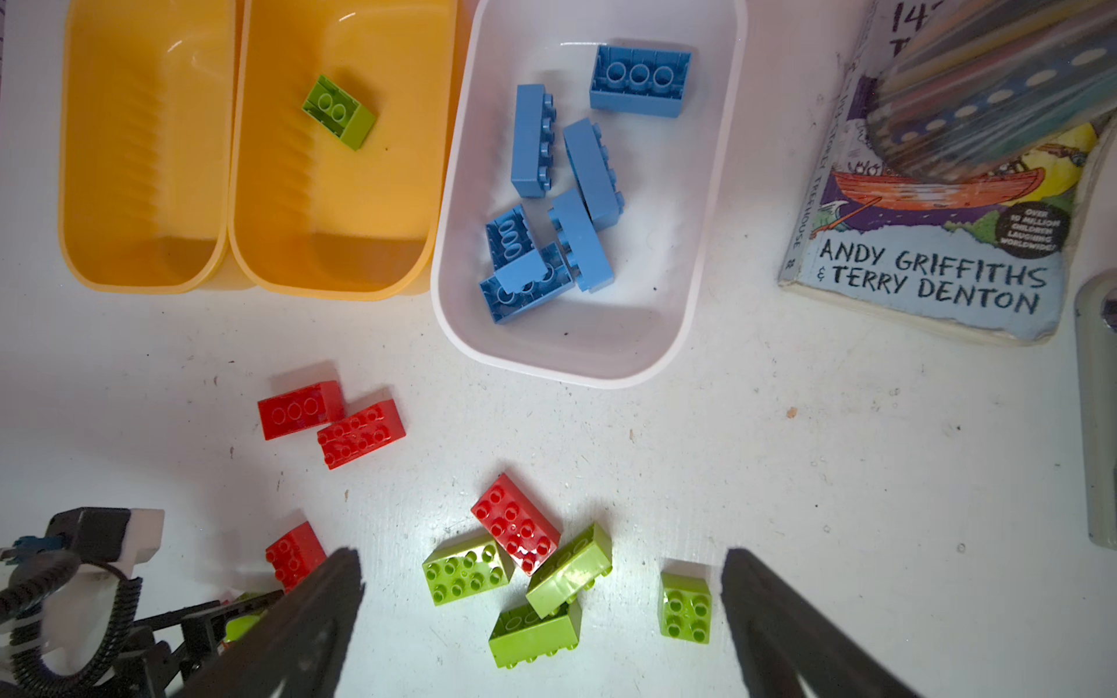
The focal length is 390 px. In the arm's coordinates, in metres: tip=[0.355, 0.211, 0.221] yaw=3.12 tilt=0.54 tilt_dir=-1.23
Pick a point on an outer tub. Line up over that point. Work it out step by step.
Outer tub: pixel (138, 284)
Where the gripper would land: (590, 428)
Offset right in the picture ≈ -0.351 m
Offset up in the picture ≈ 0.107 m
Picture right, in the arm's axes = (cos(yaw), sin(yaw)) = (cos(3.12), sin(3.12)) = (-1.000, 0.022)
Picture up, in the arm's axes = (-sin(yaw), cos(yaw)) = (-0.022, -1.000)
Move = offset right × picture right + offset up × picture up = -0.351 × (-1.000, 0.022) + 0.107 × (-0.022, -1.000) = (0.349, -0.115) m
New position = tip + move = (0.355, 0.211) + (0.349, -0.115) = (0.704, 0.096) m
Length of the move = √(0.349² + (-0.115)²) = 0.367 m
Lined up to begin with (within 0.02 m)? 0.367 ≥ 0.02, so no
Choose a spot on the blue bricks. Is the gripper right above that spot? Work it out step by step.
Blue bricks: pixel (531, 141)
Where the gripper would land: (590, 428)
Offset right in the picture ≈ -0.036 m
Offset up in the picture ≈ 0.191 m
Picture right, in the arm's axes = (cos(yaw), sin(yaw)) = (cos(3.12), sin(3.12)) = (-1.000, 0.022)
Picture up, in the arm's axes = (-sin(yaw), cos(yaw)) = (-0.022, -1.000)
Move = offset right × picture right + offset up × picture up = -0.036 × (-1.000, 0.022) + 0.191 × (-0.022, -1.000) = (0.032, -0.192) m
New position = tip + move = (0.355, 0.211) + (0.032, -0.192) = (0.387, 0.019) m
Length of the move = √(0.032² + (-0.192)²) = 0.195 m
Lined up (within 0.02 m)? 0.195 ≥ 0.02, so no
